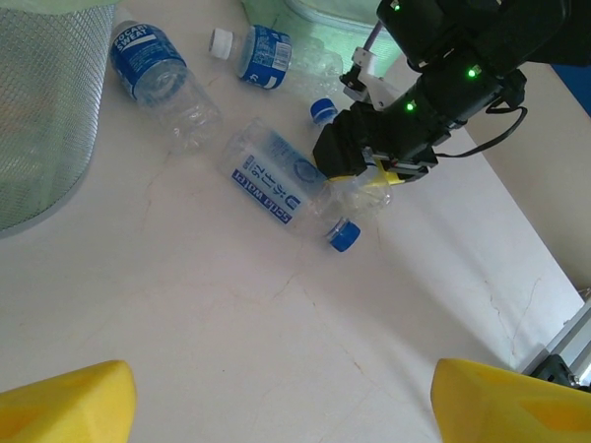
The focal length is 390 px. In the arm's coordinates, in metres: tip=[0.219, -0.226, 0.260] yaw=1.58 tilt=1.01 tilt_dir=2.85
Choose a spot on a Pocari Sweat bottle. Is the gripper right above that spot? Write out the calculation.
Pocari Sweat bottle: at (156, 78)
Spot straight below the gripper: (145, 424)
Error right in the image ≈ -0.041 m, ignoring height (the point only appears right of the landing spot because of the viewpoint)
Error up in the image ≈ 0.292 m
Image right, in the arm's axes = (cos(yaw), sin(yaw)) = (cos(1.58), sin(1.58)) = (-0.009, 1.000)
Image up, in the arm's axes = (-sin(yaw), cos(yaw)) = (-1.000, -0.009)
Move = error right × image right + error up × image up = -0.041 × (-0.009, 1.000) + 0.292 × (-1.000, -0.009) = (-0.292, -0.044) m
Target = tip + move = (0.219, -0.226) + (-0.292, -0.044) = (-0.073, -0.270) m
Distance to move = √((-0.292)² + (-0.044)²) = 0.295 m
Lined up (within 0.02 m)? 0.295 ≥ 0.02, so no
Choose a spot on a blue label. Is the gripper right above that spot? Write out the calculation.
Blue label: at (143, 44)
Spot straight below the gripper: (145, 424)
Error right in the image ≈ -0.059 m
Error up in the image ≈ 0.320 m
Image right, in the arm's axes = (cos(yaw), sin(yaw)) = (cos(1.58), sin(1.58)) = (-0.009, 1.000)
Image up, in the arm's axes = (-sin(yaw), cos(yaw)) = (-1.000, -0.009)
Move = error right × image right + error up × image up = -0.059 × (-0.009, 1.000) + 0.320 × (-1.000, -0.009) = (-0.319, -0.062) m
Target = tip + move = (0.219, -0.226) + (-0.319, -0.062) = (-0.100, -0.288) m
Distance to move = √((-0.319)² + (-0.062)²) = 0.325 m
Lined up (within 0.02 m)? 0.325 ≥ 0.02, so no
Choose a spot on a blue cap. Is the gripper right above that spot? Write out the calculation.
Blue cap: at (345, 238)
Spot straight below the gripper: (145, 424)
Error right in the image ≈ 0.167 m
Error up in the image ≈ 0.171 m
Image right, in the arm's axes = (cos(yaw), sin(yaw)) = (cos(1.58), sin(1.58)) = (-0.009, 1.000)
Image up, in the arm's axes = (-sin(yaw), cos(yaw)) = (-1.000, -0.009)
Move = error right × image right + error up × image up = 0.167 × (-0.009, 1.000) + 0.171 × (-1.000, -0.009) = (-0.173, 0.165) m
Target = tip + move = (0.219, -0.226) + (-0.173, 0.165) = (0.046, -0.061) m
Distance to move = √((-0.173)² + 0.165²) = 0.239 m
Lined up (within 0.02 m)? 0.239 ≥ 0.02, so no
